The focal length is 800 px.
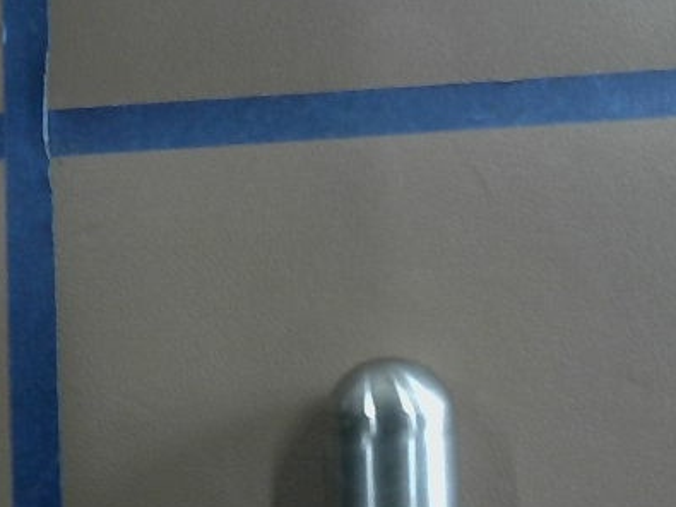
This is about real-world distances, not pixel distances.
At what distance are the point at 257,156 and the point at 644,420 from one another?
0.093 meters

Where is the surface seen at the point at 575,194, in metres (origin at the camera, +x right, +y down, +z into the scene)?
(0.048, -0.012, 0.158)

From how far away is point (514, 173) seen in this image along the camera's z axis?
0.159 meters

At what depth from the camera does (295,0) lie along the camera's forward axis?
0.163 m

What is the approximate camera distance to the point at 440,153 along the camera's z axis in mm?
160

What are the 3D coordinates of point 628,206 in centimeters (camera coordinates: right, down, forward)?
(5.8, -0.9, 15.7)

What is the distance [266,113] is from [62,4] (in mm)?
48

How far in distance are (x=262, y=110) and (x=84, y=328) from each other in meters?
0.056

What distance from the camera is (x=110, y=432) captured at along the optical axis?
0.162m

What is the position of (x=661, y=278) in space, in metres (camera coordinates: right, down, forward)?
(0.064, 0.005, 0.156)

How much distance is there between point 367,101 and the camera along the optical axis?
161 mm

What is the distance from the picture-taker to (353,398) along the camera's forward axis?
0.482ft

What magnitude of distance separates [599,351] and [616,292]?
0.012 meters

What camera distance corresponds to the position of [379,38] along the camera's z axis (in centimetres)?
16.2

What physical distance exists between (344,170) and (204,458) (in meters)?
0.063

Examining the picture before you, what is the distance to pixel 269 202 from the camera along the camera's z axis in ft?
0.531

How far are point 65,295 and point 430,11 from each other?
0.094 meters

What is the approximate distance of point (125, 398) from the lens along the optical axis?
0.531 feet
